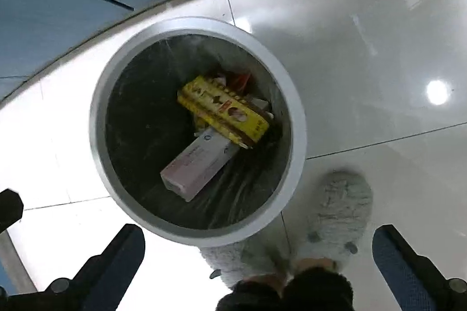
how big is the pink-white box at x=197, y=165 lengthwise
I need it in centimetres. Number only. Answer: 10.5
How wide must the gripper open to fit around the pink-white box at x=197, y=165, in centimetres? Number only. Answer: 5.6
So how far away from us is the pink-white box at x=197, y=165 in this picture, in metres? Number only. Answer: 0.362
